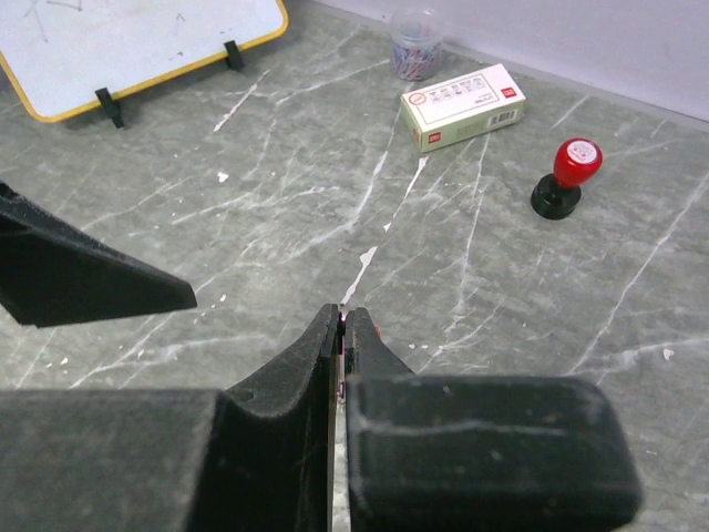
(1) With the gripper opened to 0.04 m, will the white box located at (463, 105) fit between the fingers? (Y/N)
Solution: N
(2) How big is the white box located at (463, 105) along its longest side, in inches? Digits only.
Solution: 4.6
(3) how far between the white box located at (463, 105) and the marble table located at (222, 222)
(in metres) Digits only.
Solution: 0.264
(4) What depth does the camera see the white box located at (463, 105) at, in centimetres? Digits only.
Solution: 42.9
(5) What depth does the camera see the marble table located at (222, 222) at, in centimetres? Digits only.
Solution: 42.8
